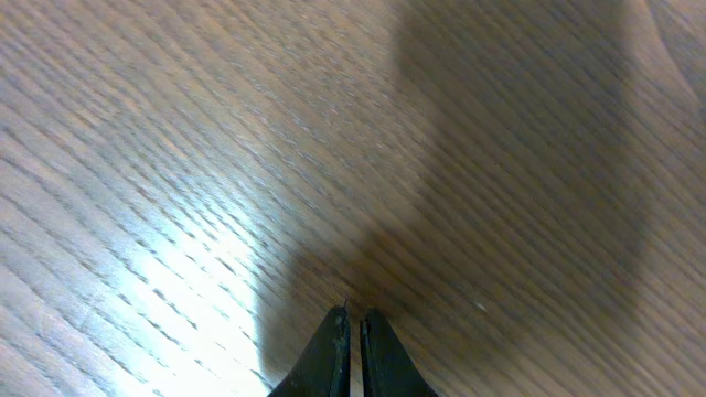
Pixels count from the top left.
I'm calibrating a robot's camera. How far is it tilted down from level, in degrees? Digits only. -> 86
